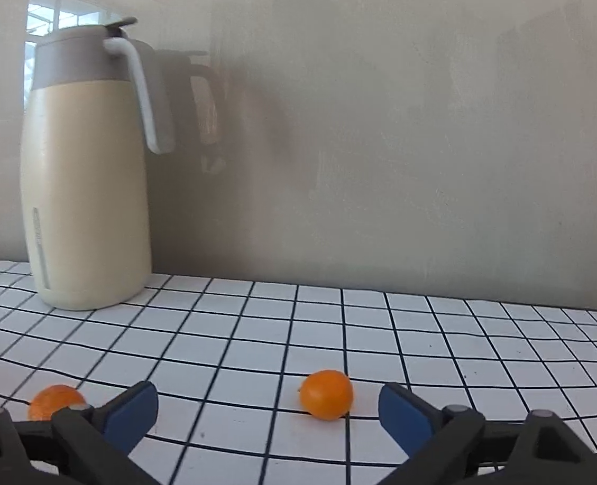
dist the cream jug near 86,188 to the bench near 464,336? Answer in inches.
The straight-line distance between the cream jug near 86,188 and the bench near 464,336 is 14.5 inches.
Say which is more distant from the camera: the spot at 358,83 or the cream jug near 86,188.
Of the spot at 358,83 and the cream jug near 86,188, the one with the larger depth is the spot at 358,83.
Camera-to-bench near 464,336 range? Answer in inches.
Seen from the camera, the bench near 464,336 lies at a depth of 13.4 inches.
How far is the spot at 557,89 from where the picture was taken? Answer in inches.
By my estimate, the spot at 557,89 is 14.5 inches from the camera.
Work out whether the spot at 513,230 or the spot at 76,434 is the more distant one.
For the spot at 513,230 versus the spot at 76,434, the deeper object is the spot at 513,230.
